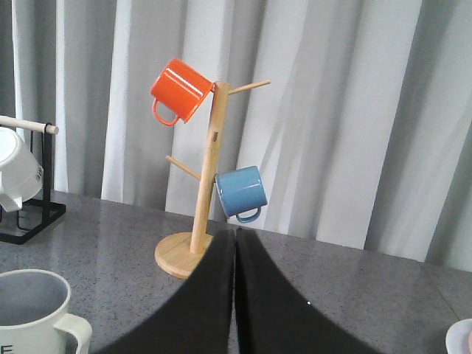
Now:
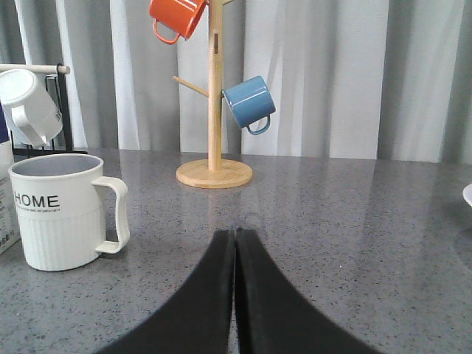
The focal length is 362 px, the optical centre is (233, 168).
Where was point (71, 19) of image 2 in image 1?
[69, 65]
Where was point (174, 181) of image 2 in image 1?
[151, 262]
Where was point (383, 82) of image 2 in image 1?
[380, 177]
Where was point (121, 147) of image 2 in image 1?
[103, 198]
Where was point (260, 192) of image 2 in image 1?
hidden
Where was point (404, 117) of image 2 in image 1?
[396, 213]
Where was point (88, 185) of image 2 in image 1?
[48, 329]
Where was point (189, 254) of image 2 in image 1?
out of view
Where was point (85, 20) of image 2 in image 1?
[84, 66]
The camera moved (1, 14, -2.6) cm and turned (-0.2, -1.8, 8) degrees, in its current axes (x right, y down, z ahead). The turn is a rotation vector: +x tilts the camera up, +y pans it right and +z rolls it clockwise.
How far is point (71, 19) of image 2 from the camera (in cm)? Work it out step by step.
Same point in image 1: (69, 65)
Lens distortion: small
Without the rotation = (69, 65) rotated by (0.2, 1.8, -8) degrees = (70, 88)
Parallax in y = 88 - 19 = 69 px
Pixels from centre = 88 - 168 = -80 px
Depth = (focal length * move down - pixels from centre * move ahead) / parallax = (362 * 14 - (-80) * (-2.6)) / 69 = (5068 - 208) / 69 = 4860 / 69 = 70.4 cm
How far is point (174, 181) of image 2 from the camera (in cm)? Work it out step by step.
Same point in image 1: (151, 262)
Lens distortion: small
Without the rotation = (151, 262) rotated by (0.2, 1.8, -8) degrees = (177, 270)
Parallax in y = 270 - 181 = 89 px
Pixels from centre = 270 - 168 = 102 px
Depth = (focal length * move down - pixels from centre * move ahead) / parallax = (362 * 14 - 102 * (-2.6)) / 89 = (5068 - (-265.2)) / 89 = 5333.2 / 89 = 59.9 cm
